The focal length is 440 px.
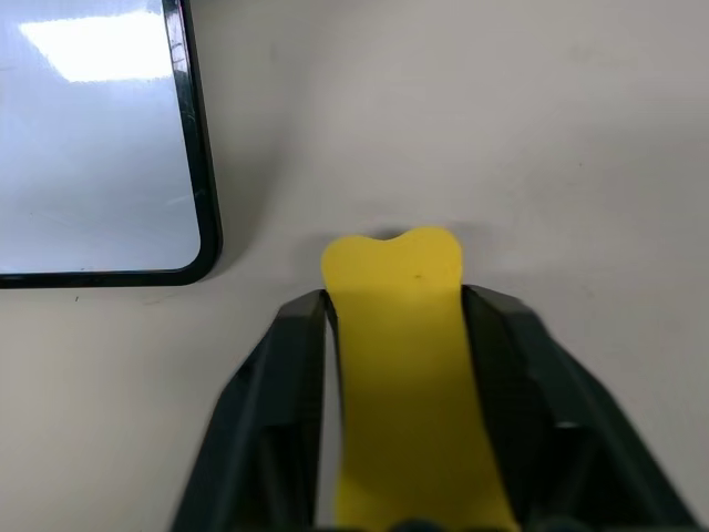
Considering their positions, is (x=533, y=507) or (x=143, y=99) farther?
(x=143, y=99)

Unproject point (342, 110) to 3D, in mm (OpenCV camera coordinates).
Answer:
(-2, -46, 129)

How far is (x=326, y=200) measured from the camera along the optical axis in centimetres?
12.7

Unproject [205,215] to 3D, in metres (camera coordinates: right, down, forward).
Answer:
(-0.039, -0.014, 0.120)

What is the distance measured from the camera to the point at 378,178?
0.127 meters

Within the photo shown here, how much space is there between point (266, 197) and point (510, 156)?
2.85 inches

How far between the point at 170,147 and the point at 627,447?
0.379 feet

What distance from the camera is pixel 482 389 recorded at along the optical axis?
8.5 cm

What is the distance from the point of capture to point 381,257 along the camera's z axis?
9.8 cm

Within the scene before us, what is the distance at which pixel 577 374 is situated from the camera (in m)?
0.068

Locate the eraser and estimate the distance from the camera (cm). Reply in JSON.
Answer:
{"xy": [406, 367], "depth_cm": 9.1}

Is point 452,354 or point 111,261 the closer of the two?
point 452,354

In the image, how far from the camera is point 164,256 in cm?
12.4

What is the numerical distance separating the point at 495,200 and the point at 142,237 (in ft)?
0.331

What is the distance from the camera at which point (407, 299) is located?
0.310 ft

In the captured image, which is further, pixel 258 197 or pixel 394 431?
pixel 258 197

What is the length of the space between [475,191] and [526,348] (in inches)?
2.60

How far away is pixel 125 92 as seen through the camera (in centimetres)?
10.8
